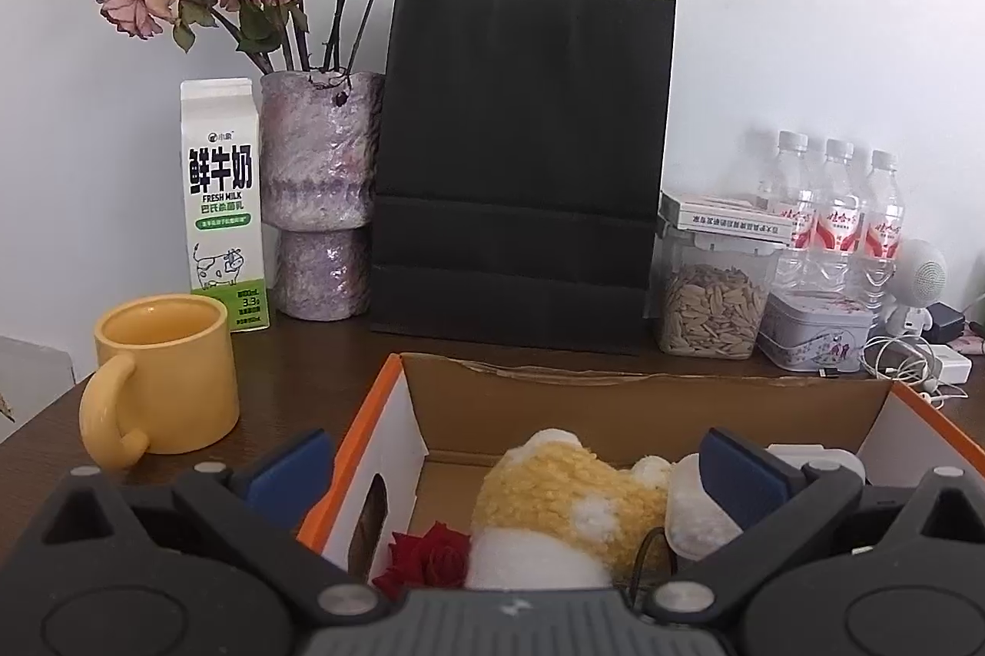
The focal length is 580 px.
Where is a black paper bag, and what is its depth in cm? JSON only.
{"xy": [522, 123], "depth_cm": 48.5}
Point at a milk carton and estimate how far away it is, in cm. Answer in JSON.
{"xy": [220, 126], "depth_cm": 43.7}
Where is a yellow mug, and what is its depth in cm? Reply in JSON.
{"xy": [164, 393], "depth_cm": 29.3}
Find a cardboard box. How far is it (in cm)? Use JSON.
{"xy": [420, 445], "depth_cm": 33.2}
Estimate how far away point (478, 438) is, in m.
0.336
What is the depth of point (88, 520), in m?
0.070
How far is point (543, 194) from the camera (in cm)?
49.9
